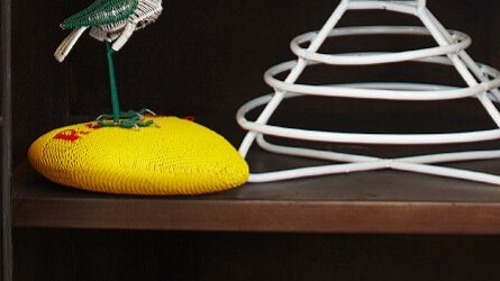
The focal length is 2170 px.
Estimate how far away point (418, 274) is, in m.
2.21
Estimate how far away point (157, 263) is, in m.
2.22
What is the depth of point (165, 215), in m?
1.83
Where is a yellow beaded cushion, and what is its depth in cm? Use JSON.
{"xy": [138, 157], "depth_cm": 184.9}
